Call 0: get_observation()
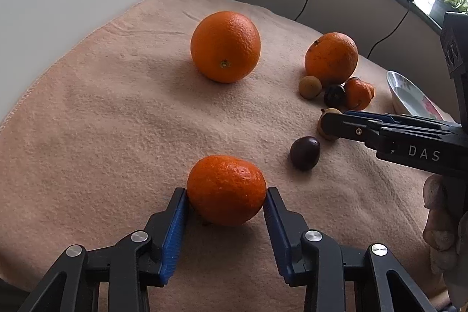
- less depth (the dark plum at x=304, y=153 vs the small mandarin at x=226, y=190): small mandarin
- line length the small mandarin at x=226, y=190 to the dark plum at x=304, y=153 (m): 0.077
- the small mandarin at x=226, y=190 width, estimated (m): 0.039
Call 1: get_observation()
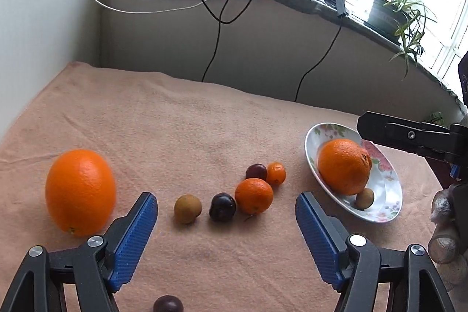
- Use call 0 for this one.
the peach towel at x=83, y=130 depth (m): 0.130
